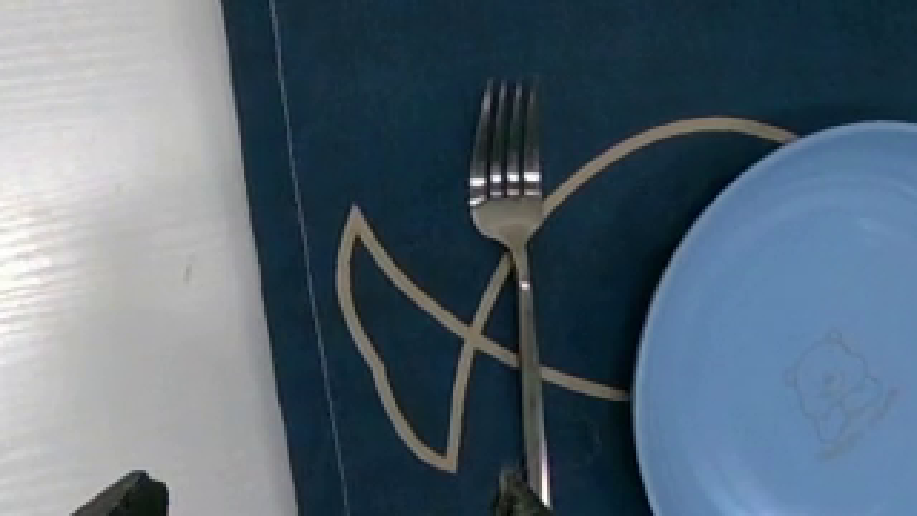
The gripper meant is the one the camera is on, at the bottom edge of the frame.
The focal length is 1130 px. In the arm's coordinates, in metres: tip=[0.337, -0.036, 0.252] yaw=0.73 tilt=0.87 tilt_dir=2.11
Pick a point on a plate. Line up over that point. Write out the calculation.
Plate: pixel (866, 368)
Where the gripper would land: (188, 391)
Gap right in the image ≈ 0.262 m
Gap up in the image ≈ 0.009 m
Image right, in the arm's axes = (cos(yaw), sin(yaw)) = (cos(0.73), sin(0.73)) = (0.745, 0.667)
Image up, in the arm's axes = (-sin(yaw), cos(yaw)) = (-0.667, 0.745)
Move = gap right × image right + gap up × image up = 0.262 × (0.745, 0.667) + 0.009 × (-0.667, 0.745) = (0.189, 0.181) m
Goal = tip + move = (0.337, -0.036) + (0.189, 0.181) = (0.526, 0.145) m
Length of the move = √(0.189² + 0.181²) = 0.262 m
Already lined up (within 0.02 m)? 0.262 ≥ 0.02, so no
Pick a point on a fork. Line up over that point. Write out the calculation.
Fork: pixel (505, 161)
Where the gripper would land: (188, 391)
Gap right in the image ≈ 0.110 m
Gap up in the image ≈ 0.080 m
Image right, in the arm's axes = (cos(yaw), sin(yaw)) = (cos(0.73), sin(0.73)) = (0.745, 0.667)
Image up, in the arm's axes = (-sin(yaw), cos(yaw)) = (-0.667, 0.745)
Move = gap right × image right + gap up × image up = 0.110 × (0.745, 0.667) + 0.080 × (-0.667, 0.745) = (0.029, 0.133) m
Goal = tip + move = (0.337, -0.036) + (0.029, 0.133) = (0.366, 0.097) m
Length of the move = √(0.029² + 0.133²) = 0.136 m
Already lined up (within 0.02 m)? 0.136 ≥ 0.02, so no
